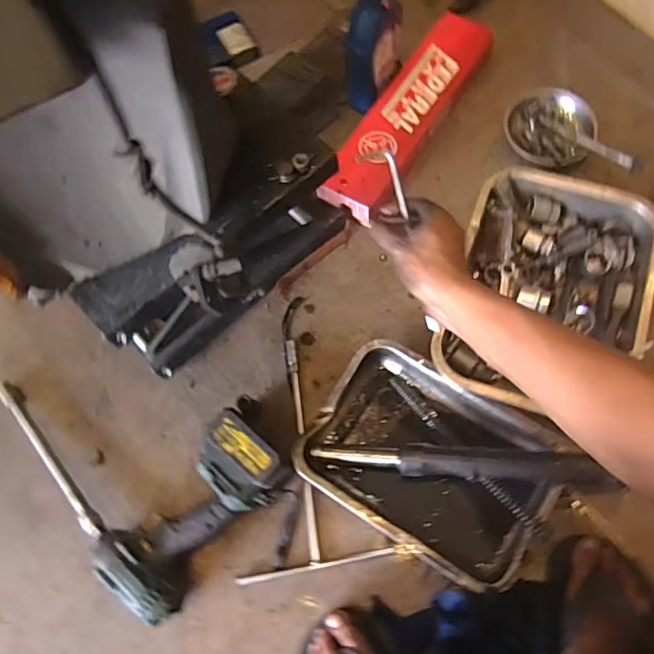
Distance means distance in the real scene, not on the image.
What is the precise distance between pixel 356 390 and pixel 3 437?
497 millimetres

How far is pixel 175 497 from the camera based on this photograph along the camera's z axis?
0.715 m

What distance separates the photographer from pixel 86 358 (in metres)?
0.824

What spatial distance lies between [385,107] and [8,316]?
0.689 metres

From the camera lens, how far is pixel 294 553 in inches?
26.04

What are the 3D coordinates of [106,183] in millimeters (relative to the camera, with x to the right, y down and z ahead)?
(-226, -148, 585)

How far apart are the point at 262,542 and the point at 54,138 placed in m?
0.512

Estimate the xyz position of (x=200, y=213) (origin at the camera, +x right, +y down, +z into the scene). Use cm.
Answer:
(-13.7, -12.4, 60.5)

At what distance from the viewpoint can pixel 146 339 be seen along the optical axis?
0.798 metres

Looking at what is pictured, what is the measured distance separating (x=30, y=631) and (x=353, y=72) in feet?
3.095

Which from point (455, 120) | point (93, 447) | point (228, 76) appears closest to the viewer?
point (228, 76)

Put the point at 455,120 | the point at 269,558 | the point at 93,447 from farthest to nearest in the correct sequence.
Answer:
1. the point at 455,120
2. the point at 93,447
3. the point at 269,558

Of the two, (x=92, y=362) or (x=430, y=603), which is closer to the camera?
(x=430, y=603)

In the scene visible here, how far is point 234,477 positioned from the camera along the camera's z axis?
636mm

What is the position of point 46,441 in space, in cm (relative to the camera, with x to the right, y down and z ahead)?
(-38.4, 16.2, 76.3)

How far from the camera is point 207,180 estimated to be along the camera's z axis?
0.586 metres

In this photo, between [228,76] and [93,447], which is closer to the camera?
[228,76]

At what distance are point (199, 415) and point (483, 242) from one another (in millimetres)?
496

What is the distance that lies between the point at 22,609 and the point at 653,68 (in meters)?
1.338

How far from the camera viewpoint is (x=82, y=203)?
1.934 feet

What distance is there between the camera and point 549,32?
1013 millimetres

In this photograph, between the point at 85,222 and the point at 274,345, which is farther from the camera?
the point at 274,345

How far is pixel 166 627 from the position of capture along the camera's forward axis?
65.4 cm
